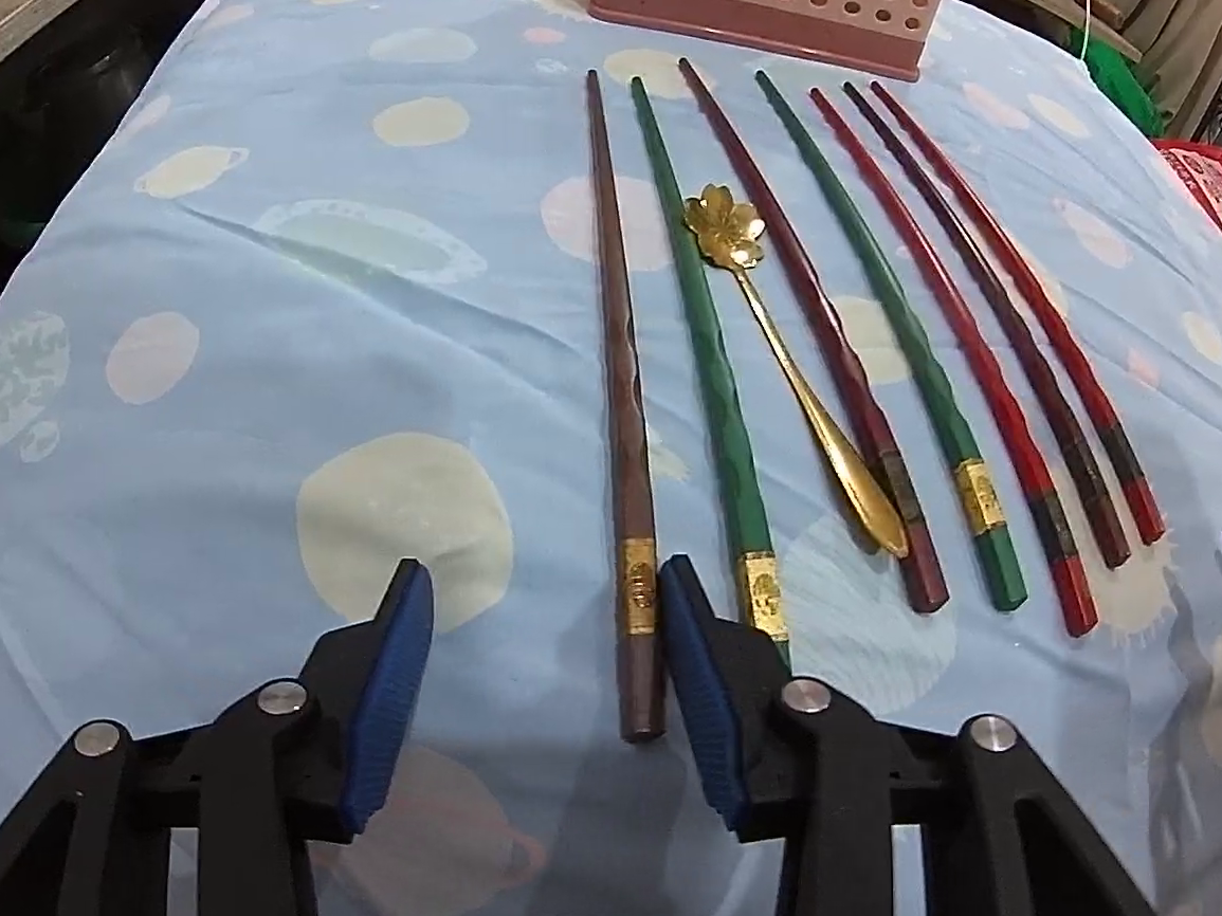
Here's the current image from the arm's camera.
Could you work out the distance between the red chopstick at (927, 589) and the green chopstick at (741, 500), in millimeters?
50
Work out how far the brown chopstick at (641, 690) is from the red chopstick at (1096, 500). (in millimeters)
146
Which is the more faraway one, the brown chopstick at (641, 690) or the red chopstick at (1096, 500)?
red chopstick
